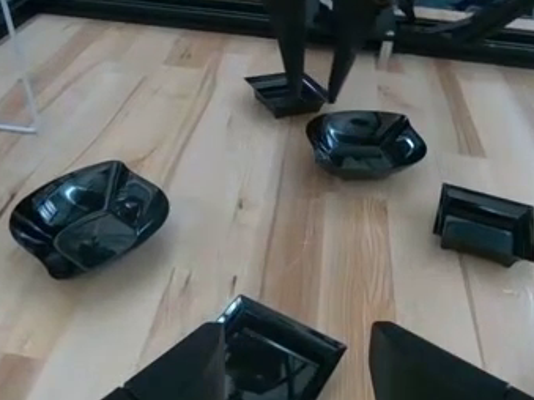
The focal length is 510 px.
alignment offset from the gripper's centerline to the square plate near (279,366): Right: 0.2 cm, down: 7.8 cm.
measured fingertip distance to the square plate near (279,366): 14.2 cm.
